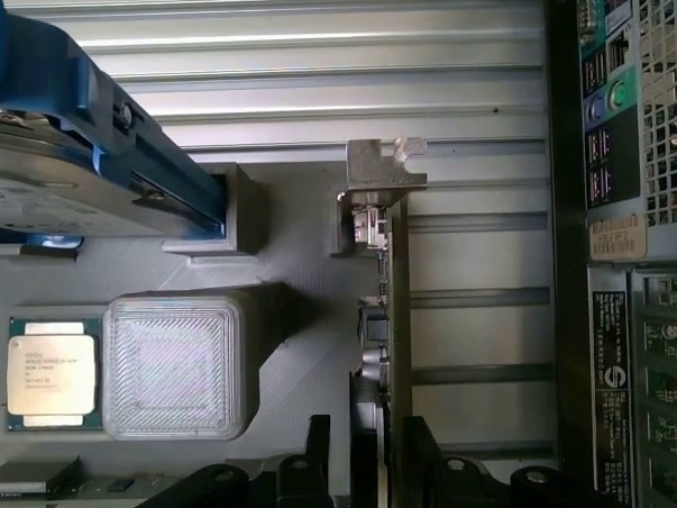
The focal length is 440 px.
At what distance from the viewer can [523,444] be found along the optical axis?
0.227 metres

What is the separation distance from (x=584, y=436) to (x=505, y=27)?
0.214 m

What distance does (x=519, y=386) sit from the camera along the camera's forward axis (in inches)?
9.01

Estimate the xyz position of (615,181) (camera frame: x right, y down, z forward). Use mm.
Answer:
(121, -32, 193)

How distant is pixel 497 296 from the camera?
0.232 m

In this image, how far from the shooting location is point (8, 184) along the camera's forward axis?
0.379ft

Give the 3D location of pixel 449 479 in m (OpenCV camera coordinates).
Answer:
(0.023, 0.046, 0.090)

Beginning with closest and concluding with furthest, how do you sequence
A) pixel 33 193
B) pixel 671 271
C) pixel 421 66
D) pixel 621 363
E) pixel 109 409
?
pixel 109 409 < pixel 33 193 < pixel 671 271 < pixel 621 363 < pixel 421 66

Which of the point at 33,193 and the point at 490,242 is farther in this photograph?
the point at 490,242

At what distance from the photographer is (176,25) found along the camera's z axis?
24.0 centimetres

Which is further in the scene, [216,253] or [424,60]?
[424,60]

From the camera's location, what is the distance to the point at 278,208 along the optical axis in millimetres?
228

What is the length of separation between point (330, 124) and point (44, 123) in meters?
0.169

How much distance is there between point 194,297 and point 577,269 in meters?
0.193

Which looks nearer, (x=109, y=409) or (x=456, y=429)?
(x=109, y=409)

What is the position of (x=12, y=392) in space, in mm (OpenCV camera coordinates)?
(-154, 66, 204)

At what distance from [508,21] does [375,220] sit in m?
0.169

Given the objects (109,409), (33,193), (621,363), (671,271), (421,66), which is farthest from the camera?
(421,66)

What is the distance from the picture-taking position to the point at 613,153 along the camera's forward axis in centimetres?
19.4

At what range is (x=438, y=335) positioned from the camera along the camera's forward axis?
231 millimetres

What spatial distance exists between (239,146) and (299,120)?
35 millimetres

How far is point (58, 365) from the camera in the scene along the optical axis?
0.676ft

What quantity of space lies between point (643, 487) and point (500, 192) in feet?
0.511
